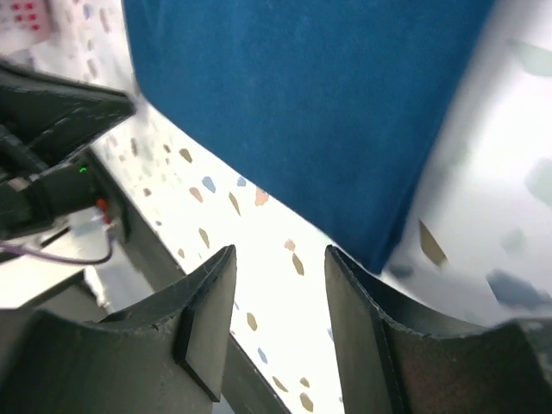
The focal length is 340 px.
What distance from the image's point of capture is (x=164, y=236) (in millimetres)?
357

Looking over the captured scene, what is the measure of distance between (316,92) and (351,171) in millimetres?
34

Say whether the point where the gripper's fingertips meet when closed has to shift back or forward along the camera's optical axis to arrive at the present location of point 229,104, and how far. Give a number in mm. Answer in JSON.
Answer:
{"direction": "forward", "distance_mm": 27}

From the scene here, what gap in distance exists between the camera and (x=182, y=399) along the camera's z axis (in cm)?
7.4

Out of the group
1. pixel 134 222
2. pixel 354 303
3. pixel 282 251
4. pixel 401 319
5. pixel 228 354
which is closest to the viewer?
pixel 401 319

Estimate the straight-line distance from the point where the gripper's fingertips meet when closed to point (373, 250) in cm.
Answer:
4.0

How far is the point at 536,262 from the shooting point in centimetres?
10.2

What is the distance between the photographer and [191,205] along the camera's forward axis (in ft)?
0.91

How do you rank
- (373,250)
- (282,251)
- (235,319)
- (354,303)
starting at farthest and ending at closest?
(235,319), (282,251), (373,250), (354,303)

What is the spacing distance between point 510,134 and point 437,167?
0.02 meters

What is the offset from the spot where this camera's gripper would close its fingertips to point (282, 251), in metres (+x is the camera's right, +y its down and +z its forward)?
(0.001, 0.005, 0.053)

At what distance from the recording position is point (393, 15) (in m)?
0.10

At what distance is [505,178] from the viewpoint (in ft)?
0.33

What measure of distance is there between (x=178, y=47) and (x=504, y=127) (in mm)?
174

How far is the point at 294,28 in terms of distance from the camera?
0.13 m

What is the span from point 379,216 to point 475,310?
0.05 metres

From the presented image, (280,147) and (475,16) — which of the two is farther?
(280,147)

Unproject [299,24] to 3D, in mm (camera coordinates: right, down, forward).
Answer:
(6, -71, 128)

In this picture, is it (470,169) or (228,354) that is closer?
(470,169)

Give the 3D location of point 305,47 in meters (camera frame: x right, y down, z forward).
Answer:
(0.009, -0.063, 0.129)

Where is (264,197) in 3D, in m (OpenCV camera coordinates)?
(-0.011, -0.009, 0.197)

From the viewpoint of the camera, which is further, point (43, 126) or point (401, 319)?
point (43, 126)

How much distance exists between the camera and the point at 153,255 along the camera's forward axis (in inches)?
15.67

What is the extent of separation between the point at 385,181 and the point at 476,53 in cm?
4.9

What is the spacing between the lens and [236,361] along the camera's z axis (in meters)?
0.32

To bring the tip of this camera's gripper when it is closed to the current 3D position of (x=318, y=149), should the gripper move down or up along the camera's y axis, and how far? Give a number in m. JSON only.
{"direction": "up", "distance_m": 0.045}

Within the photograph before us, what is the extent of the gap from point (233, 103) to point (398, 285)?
0.389ft
